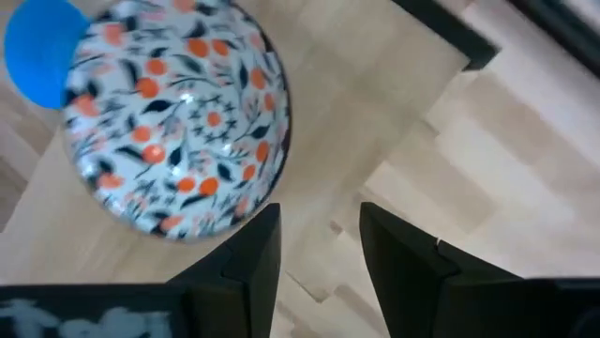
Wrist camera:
Which ways, and how much each, should the gripper shift so its fingertips land on the speckled bowl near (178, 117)? Round it.

Left: 3 in, up: 1 in, forward: 3 in.

